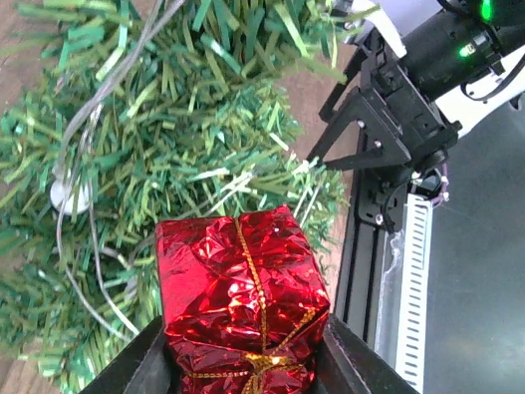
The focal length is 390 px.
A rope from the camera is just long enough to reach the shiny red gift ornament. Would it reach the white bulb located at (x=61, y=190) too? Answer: No
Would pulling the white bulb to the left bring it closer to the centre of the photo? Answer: No
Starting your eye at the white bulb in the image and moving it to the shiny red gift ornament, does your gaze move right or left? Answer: Right
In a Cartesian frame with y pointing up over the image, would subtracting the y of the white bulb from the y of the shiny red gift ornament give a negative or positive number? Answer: Negative
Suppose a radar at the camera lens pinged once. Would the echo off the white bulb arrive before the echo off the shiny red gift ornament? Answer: No
